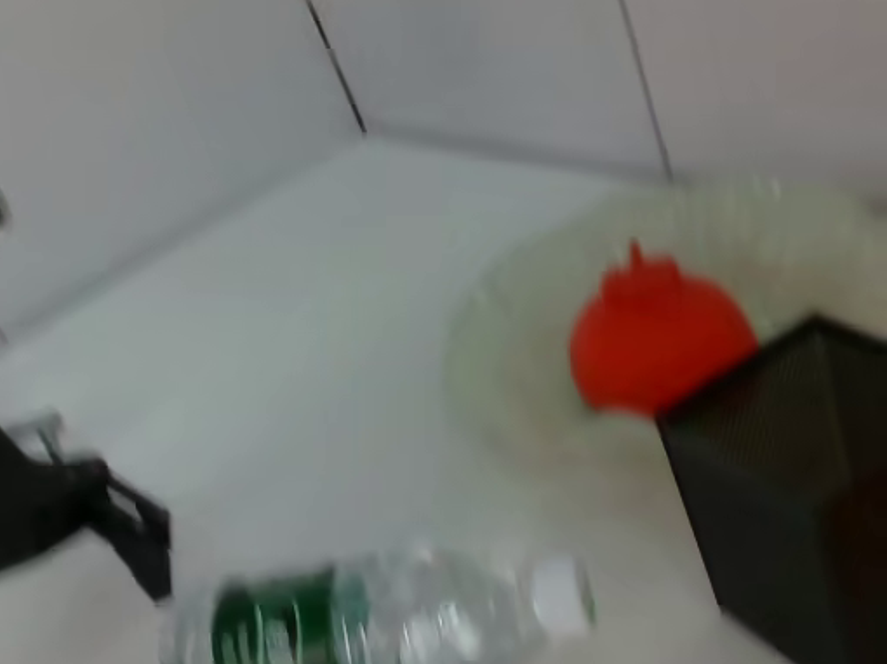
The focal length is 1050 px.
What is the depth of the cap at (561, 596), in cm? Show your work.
Actual size ~ 2.2 cm
Edge pixels: (533, 603), (591, 590)
Apparent size = sqrt((591 - 533)**2 + (603 - 590)**2) = 59 px
Depth = focal length * actual size / apparent size = 1050 * 2.2 / 59 = 39.2 cm
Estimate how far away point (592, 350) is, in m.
0.515
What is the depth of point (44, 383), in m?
0.850
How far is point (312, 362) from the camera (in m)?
0.706
